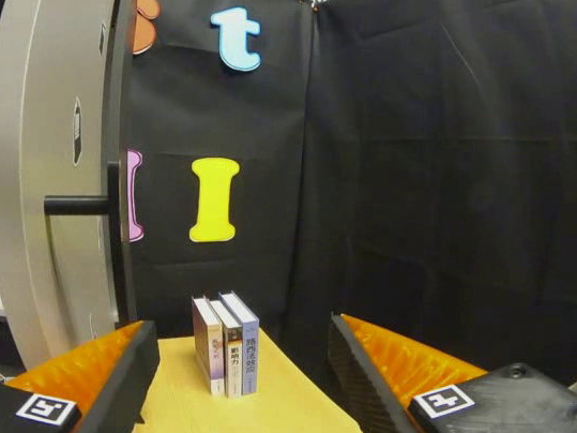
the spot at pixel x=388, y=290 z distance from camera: 0.910 m.
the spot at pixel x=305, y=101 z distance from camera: 1.172 m.
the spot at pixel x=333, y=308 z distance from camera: 1.111 m.
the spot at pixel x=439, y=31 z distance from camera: 0.678 m.
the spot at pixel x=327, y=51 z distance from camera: 1.078 m.
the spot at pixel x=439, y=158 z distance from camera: 0.753 m.
